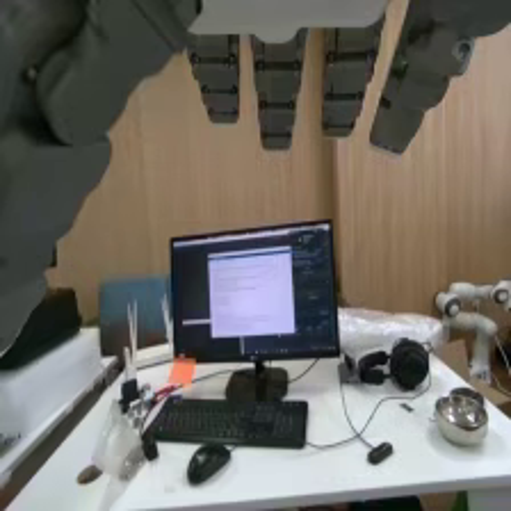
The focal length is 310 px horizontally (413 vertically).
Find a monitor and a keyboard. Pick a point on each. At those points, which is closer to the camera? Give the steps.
Monitor: at (258, 297), depth ~ 101.9 cm
Keyboard: at (284, 425), depth ~ 83.2 cm
Compare the depths: 83.2 < 101.9
Closer: keyboard
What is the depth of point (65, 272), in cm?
270.3
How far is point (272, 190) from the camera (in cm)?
269.4
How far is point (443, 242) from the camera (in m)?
2.54
